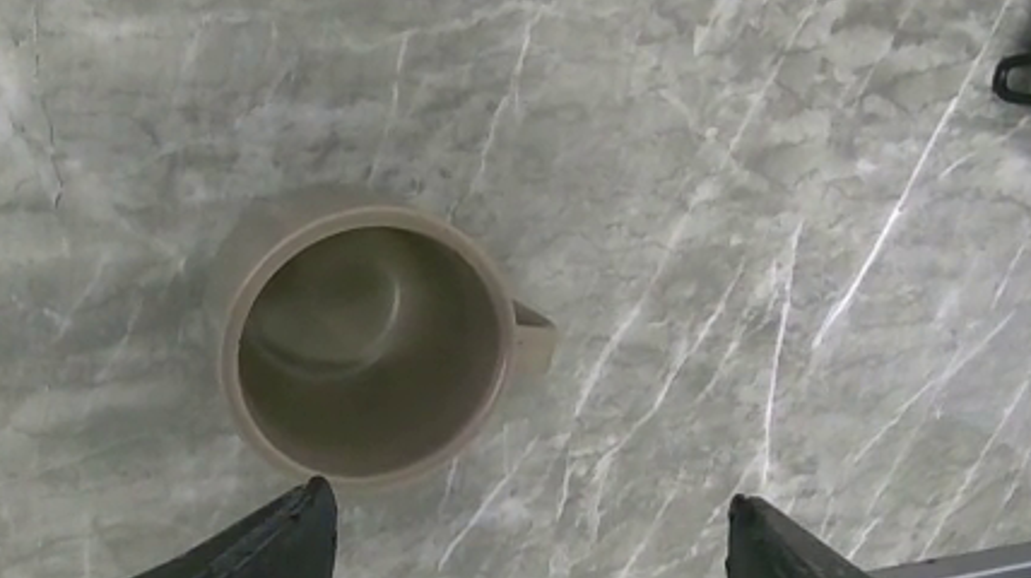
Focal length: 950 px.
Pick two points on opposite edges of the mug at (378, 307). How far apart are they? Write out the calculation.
Actual span ≈ 6.3 cm
Edges: (242, 435), (459, 233)
Span in the image = √((459 - 242)² + (435 - 233)²) = 296 px
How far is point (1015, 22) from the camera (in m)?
0.331
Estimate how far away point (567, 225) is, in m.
0.277
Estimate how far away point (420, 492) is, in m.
0.288
